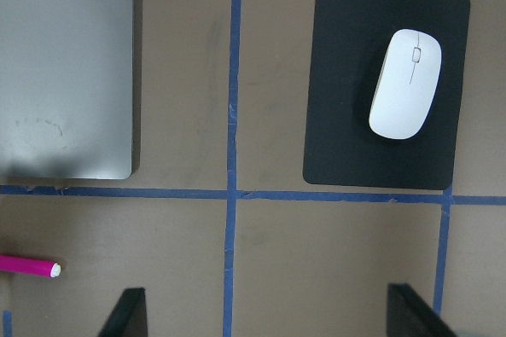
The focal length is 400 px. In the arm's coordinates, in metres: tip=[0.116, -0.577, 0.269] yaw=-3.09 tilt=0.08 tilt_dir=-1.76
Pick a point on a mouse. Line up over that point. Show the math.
Mouse: pixel (412, 64)
Going straight down, the gripper lands at: (242, 195)
Gap right in the picture ≈ 0.174 m
Gap up in the picture ≈ 0.134 m
Picture right, in the arm's axes = (cos(yaw), sin(yaw)) = (cos(-3.09), sin(-3.09)) = (-0.999, -0.052)
Picture up, in the arm's axes = (-sin(yaw), cos(yaw)) = (0.052, -0.999)
Move = gap right · picture right + gap up · picture up = 0.174 · (-0.999, -0.052) + 0.134 · (0.052, -0.999) = (-0.167, -0.143) m
New position = tip + move = (0.116, -0.577) + (-0.167, -0.143) = (-0.051, -0.720) m
Distance to move = √((-0.167)² + (-0.143)²) = 0.220 m
Lined up before moving (within 0.02 m)? 0.220 ≥ 0.02, so no
